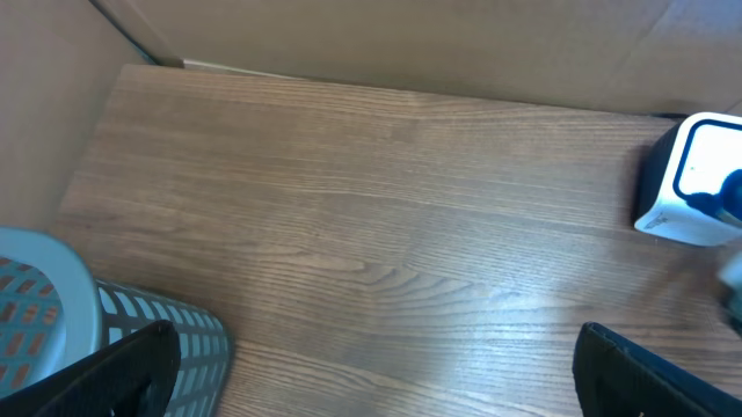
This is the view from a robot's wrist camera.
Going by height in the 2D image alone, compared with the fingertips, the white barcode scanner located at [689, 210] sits higher.
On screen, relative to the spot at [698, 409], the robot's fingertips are higher.
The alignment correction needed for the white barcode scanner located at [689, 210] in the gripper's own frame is 33 centimeters right and 10 centimeters down.
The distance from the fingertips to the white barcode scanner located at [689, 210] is 44 centimeters.
